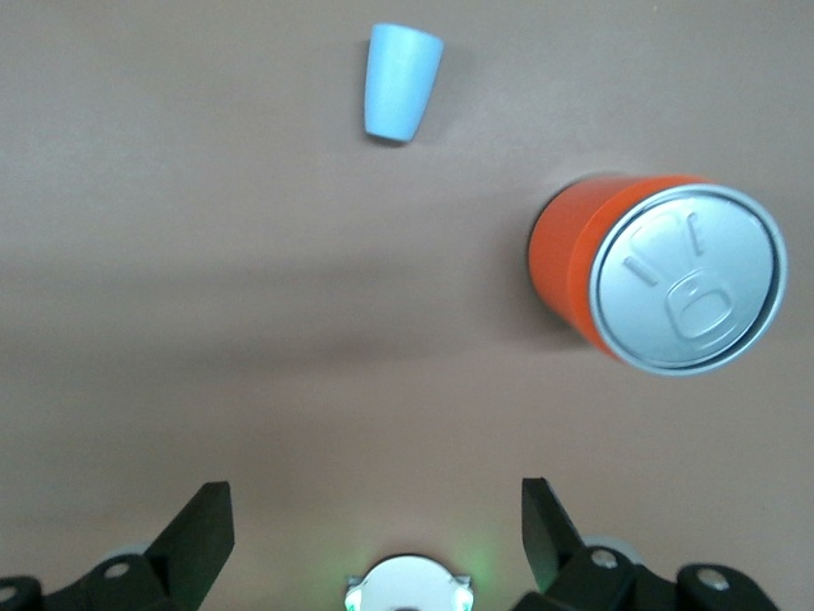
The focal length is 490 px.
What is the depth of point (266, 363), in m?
0.653
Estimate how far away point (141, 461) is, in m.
0.695
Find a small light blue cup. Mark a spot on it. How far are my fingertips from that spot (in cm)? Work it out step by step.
Where the fingertips would meet: pixel (377, 486), depth ≈ 16.4 cm
Small light blue cup: pixel (405, 54), depth ≈ 50.2 cm
Ahead = object depth - fingertip depth = 50.2 - 16.4 = 33.8 cm
Right of the fingertips ≈ 0.6 cm
Down from the fingertips ≈ -31.9 cm
Straight-line distance = sqrt(ahead^2 + right^2 + down^2) = sqrt(33.8^2 + 0.6^2 + (-31.9)^2) = 46.5 cm
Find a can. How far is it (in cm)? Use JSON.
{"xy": [665, 267], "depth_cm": 41.6}
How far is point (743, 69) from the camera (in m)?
0.555
